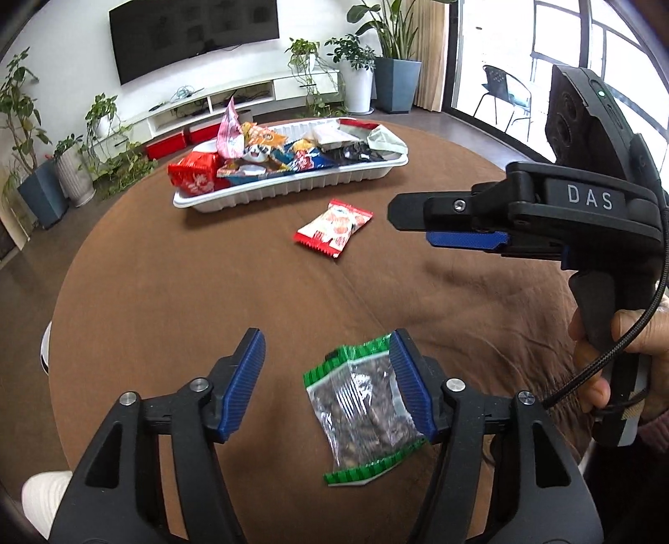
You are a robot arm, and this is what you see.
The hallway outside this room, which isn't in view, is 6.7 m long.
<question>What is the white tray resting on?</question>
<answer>The brown-covered round table.</answer>
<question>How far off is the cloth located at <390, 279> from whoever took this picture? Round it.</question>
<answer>~8 inches</answer>
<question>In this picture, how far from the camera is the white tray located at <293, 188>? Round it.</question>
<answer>~11 inches</answer>
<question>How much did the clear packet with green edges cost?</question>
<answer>Can't tell from the photo.</answer>
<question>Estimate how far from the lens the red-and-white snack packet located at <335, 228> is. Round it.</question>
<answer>~9 inches</answer>
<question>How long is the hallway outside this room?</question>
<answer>6.7 m</answer>
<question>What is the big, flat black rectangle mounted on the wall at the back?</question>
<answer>It looks like a television.</answer>
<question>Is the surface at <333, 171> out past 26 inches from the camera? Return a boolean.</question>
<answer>false</answer>
